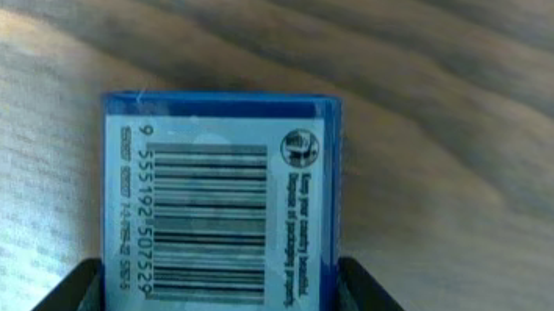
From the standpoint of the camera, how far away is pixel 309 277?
3.18 inches

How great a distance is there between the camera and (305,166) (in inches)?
3.11

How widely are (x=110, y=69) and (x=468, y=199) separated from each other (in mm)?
79

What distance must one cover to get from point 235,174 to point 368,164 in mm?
39

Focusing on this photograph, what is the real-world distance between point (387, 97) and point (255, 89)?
2.7 centimetres

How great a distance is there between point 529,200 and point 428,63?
36mm

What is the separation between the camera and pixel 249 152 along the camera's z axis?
7.8cm

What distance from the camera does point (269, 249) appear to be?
0.08m

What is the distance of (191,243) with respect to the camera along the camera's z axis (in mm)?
79

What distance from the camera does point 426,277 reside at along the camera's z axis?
0.12 m

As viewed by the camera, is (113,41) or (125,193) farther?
(113,41)

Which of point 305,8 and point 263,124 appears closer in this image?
point 263,124

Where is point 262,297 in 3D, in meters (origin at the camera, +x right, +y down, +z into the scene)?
(-0.003, 0.022, 0.081)

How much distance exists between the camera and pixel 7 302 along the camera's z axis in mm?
109

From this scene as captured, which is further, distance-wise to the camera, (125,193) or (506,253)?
(506,253)

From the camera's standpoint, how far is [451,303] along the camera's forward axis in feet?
0.38

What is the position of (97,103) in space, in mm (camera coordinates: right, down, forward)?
(-38, -11, 102)

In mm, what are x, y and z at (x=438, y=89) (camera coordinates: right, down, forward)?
(32, -14, 107)

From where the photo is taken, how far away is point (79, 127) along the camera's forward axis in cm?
10.3

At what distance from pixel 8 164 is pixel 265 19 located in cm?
6.2
